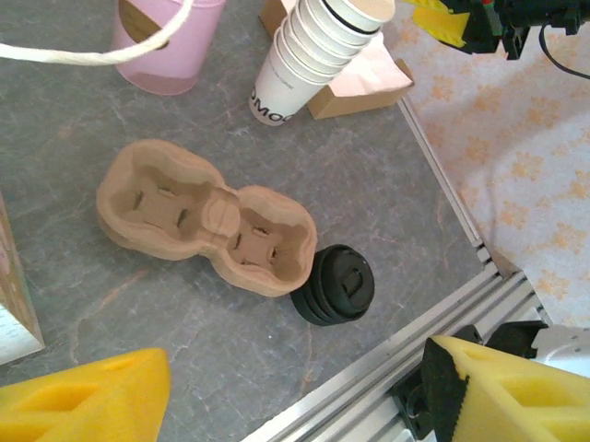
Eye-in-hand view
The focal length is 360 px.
Query: What's the as-the-crow-flies distance from the takeout coffee at (336, 284) to the spot at pixel (161, 94) (inches)? Just the number.
Result: 12.3
Query: What's the camera depth reading for the takeout coffee at (336, 284) (inches)? Just the number.
Result: 15.2
Query: Order the spot at pixel (70, 203) and the spot at pixel (585, 215) by distance to the camera: which is closest?
Result: spot at pixel (70, 203)
Query: how far apart the spot at pixel (28, 244) and the spot at pixel (585, 215)
Report lengths in inches. Just the number.
Result: 30.5
Query: Is the spot at pixel (491, 289) more in the foreground than the spot at pixel (161, 94)? (yes/no)
Result: No.
Query: Camera-to-spot at pixel (183, 319) range (inches)? Just the number.
Result: 14.5
Query: Tell me how far into the scene the spot at pixel (28, 244) sits, measured from the camera. Report lengths in inches. Just the number.
Result: 12.8
Query: Compute the depth of the spot at pixel (115, 123) in camera coordinates. Report lengths in inches. Just the number.
Result: 16.0
